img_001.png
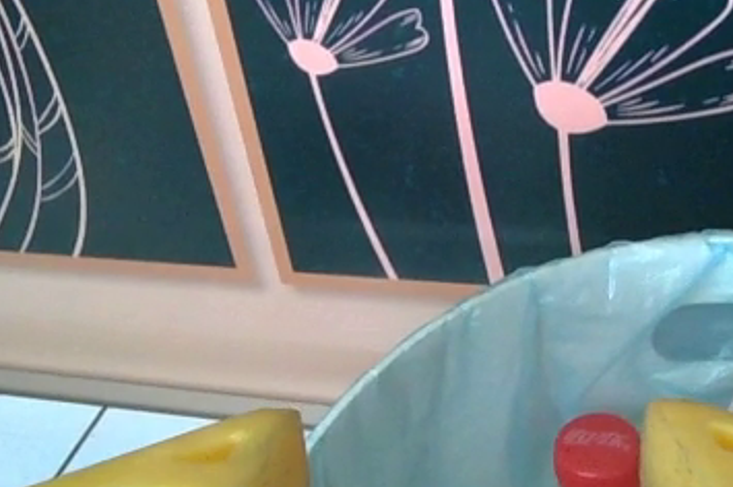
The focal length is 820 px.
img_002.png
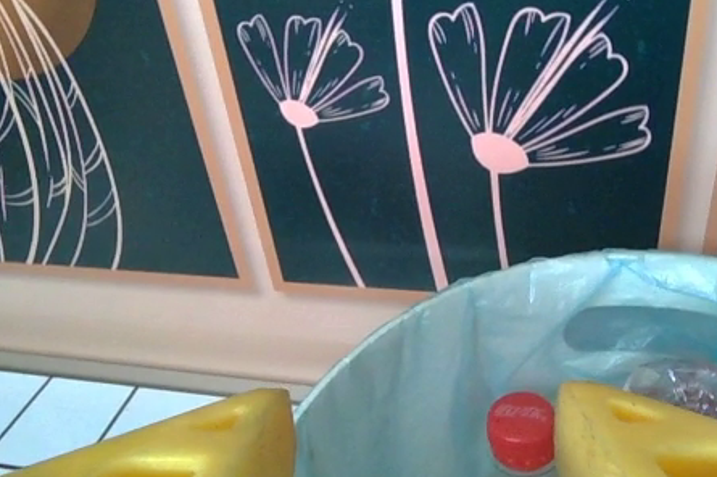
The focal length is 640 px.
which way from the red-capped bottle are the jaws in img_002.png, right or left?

left

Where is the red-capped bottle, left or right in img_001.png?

right

